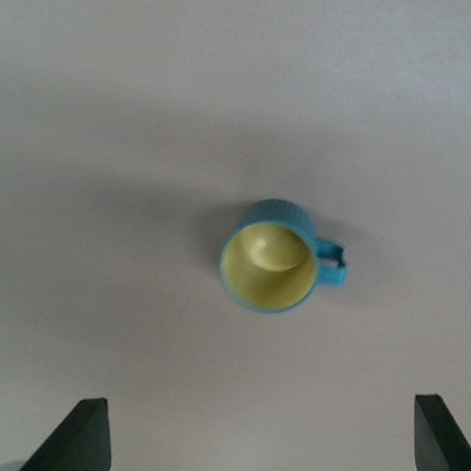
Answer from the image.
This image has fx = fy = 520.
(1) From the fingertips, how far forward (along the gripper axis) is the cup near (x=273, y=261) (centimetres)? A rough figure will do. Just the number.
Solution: 36
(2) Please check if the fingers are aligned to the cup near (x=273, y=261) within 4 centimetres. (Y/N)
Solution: Y.
